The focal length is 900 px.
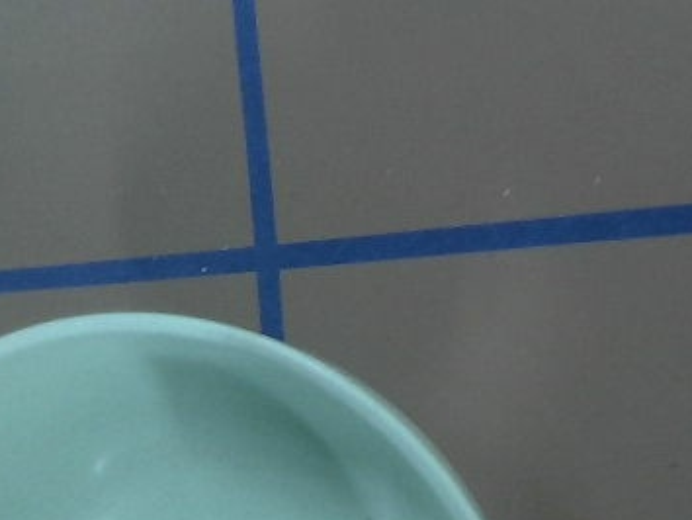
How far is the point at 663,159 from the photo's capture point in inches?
11.37

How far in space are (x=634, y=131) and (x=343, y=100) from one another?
10.9 centimetres

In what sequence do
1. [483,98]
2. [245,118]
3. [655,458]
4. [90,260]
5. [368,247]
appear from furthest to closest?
[90,260] → [245,118] → [368,247] → [483,98] → [655,458]

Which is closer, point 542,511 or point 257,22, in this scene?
point 542,511

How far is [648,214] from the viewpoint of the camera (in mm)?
291

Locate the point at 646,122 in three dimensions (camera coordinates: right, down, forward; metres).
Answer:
(0.100, -0.046, 0.291)

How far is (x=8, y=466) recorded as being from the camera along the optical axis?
19.9 centimetres

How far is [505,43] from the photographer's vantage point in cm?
31.2

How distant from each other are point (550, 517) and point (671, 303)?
0.277 ft

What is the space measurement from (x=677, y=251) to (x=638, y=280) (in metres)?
0.02

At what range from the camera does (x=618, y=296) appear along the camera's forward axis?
29.6cm

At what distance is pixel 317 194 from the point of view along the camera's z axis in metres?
0.34

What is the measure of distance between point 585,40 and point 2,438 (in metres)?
0.21

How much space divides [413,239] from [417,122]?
0.04 metres

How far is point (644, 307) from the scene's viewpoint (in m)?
0.29

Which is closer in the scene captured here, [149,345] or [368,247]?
[149,345]

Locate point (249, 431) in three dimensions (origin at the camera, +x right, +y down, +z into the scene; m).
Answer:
(-0.020, 0.036, 0.197)

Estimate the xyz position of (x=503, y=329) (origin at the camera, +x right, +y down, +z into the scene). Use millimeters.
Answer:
(55, 24, 314)

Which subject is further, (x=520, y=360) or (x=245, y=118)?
(x=245, y=118)

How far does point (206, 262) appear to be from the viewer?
366mm

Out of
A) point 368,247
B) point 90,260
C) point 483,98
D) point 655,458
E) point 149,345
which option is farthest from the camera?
point 90,260

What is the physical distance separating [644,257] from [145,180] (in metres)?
0.20

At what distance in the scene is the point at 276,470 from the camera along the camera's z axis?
7.80 inches
